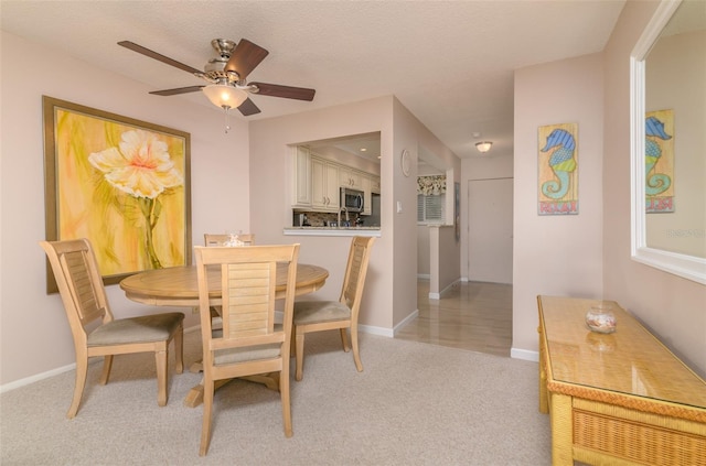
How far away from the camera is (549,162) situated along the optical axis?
2449 mm

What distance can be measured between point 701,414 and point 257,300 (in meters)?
1.57

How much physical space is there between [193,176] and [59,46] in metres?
1.40

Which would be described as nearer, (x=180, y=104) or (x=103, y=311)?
(x=103, y=311)

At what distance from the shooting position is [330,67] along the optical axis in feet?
8.54

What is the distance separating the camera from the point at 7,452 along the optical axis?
1543 millimetres

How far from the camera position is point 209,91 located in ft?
6.40

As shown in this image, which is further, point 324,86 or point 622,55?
point 324,86

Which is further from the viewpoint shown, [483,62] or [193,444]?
[483,62]

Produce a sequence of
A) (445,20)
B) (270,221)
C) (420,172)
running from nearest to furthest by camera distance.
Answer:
(445,20) → (270,221) → (420,172)

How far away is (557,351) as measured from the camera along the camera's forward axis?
3.82 ft

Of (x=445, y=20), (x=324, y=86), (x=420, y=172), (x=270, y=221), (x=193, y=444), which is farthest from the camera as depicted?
(x=420, y=172)

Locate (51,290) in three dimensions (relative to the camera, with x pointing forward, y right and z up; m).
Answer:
(2.34, -2.23, -0.42)

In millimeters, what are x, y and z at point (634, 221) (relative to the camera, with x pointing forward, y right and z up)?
(1672, 1486, 58)

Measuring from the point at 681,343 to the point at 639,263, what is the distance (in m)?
0.54

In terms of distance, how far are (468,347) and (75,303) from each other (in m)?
2.92

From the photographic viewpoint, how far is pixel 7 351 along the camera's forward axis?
215cm

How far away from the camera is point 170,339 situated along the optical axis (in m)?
1.98

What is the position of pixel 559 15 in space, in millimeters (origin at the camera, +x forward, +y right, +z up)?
(1947, 1270, 1334)

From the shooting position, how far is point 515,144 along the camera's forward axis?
8.53 feet

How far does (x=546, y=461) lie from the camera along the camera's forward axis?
58.3 inches

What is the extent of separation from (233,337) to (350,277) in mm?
1214

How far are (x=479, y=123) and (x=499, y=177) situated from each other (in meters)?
2.27
